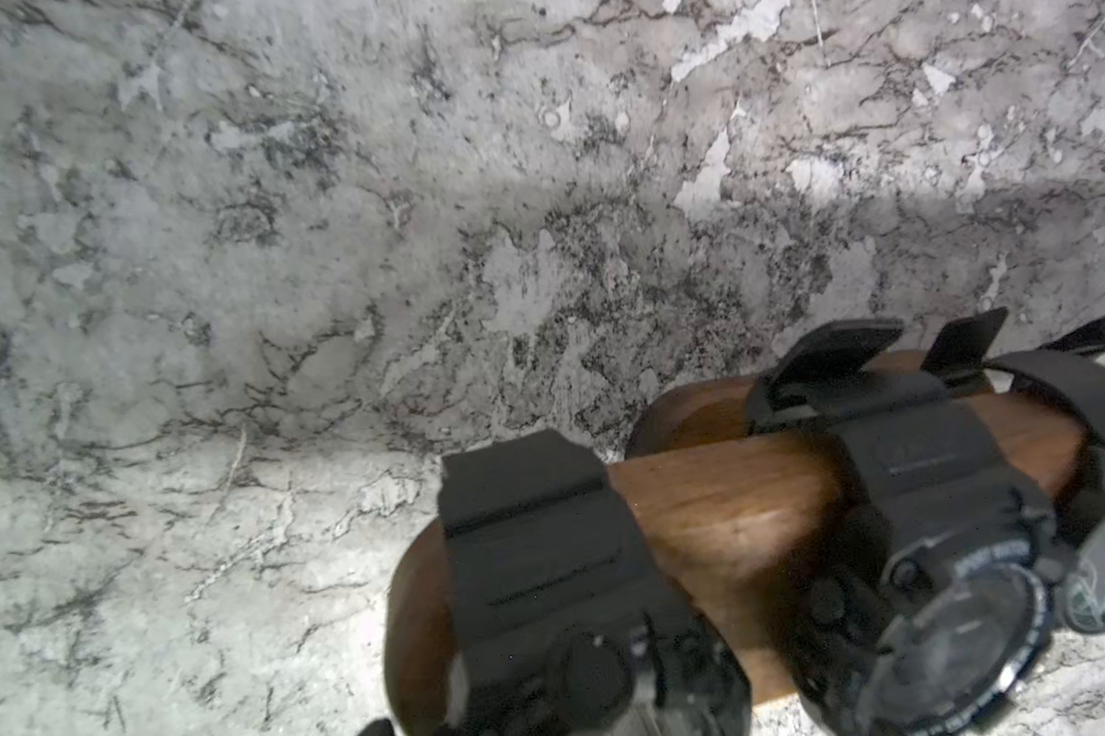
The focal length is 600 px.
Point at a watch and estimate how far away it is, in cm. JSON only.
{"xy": [579, 726], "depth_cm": 7.7}
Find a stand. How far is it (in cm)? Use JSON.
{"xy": [728, 501], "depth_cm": 10.6}
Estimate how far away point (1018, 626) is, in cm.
10.6
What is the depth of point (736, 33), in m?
0.175
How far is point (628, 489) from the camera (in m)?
0.108
